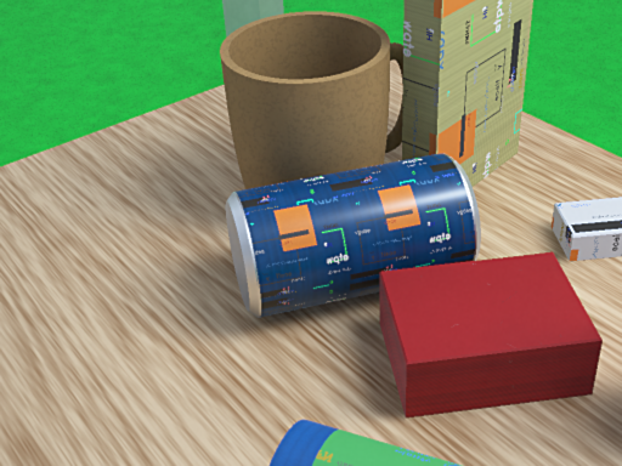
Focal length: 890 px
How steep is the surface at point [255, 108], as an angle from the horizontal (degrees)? 89
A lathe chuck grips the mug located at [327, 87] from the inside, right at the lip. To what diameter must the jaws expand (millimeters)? 85
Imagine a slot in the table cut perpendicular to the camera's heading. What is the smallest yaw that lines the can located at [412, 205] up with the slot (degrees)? 15
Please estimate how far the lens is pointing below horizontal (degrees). 36
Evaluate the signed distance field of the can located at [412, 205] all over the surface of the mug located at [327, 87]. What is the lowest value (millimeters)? 6
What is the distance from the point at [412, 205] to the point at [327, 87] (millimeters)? 76
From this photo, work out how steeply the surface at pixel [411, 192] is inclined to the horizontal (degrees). 26
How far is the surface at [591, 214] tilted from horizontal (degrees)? 0
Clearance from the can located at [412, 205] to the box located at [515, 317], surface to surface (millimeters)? 5
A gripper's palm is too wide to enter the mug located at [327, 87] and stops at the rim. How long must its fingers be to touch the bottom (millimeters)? 103
